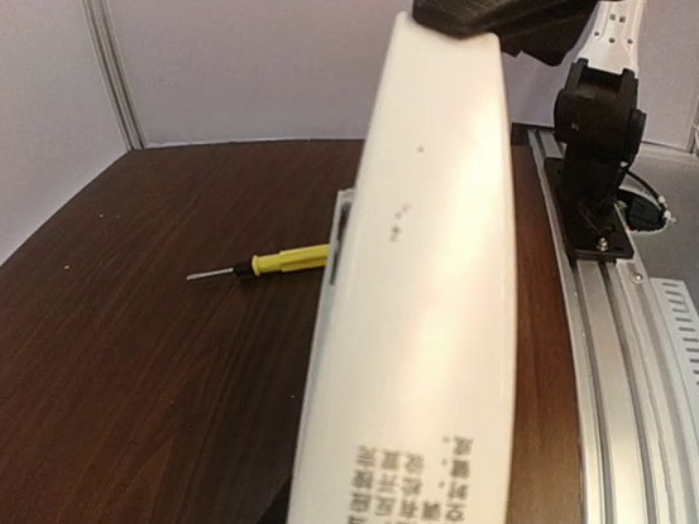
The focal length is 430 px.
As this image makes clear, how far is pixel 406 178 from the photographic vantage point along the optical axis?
7.0cm

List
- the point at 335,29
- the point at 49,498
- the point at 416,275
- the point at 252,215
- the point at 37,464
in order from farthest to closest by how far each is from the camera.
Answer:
the point at 335,29 → the point at 252,215 → the point at 37,464 → the point at 49,498 → the point at 416,275

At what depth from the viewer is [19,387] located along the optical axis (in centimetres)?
30.5

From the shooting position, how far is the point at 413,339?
0.057 m

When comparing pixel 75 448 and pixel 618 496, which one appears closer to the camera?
pixel 618 496

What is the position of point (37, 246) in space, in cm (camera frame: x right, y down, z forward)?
(-44.6, -2.4, 49.8)

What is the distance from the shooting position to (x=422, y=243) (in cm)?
6.4

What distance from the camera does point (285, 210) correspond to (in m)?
0.475

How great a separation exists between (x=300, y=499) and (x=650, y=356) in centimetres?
31.6

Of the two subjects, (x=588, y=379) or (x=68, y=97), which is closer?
(x=588, y=379)

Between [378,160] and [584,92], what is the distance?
35.1 centimetres

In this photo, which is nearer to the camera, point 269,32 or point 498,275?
point 498,275

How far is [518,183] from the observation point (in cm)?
46.8

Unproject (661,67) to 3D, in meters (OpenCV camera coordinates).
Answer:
(0.443, -0.284, 0.454)

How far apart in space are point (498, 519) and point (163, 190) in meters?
0.606

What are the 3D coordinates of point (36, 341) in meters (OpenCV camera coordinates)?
(-0.322, 0.079, 0.351)

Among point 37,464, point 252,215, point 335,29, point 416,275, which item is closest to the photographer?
point 416,275

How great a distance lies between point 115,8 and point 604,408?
2.946ft

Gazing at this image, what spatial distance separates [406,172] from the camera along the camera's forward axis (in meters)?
0.071

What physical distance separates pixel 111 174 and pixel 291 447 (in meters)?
0.603

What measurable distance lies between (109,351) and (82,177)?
0.478 m

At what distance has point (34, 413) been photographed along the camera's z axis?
0.929 feet

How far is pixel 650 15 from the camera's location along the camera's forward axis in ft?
1.365
